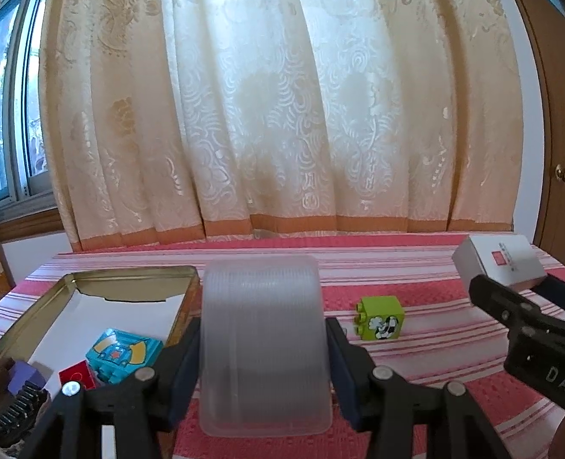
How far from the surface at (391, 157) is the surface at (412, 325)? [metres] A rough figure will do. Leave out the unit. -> 0.31
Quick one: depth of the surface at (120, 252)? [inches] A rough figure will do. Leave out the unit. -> 17
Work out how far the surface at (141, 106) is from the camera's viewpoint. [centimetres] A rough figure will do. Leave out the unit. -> 36
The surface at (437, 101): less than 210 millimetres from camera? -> no
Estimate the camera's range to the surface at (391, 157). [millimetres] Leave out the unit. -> 433
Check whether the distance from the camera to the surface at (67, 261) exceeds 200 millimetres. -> yes
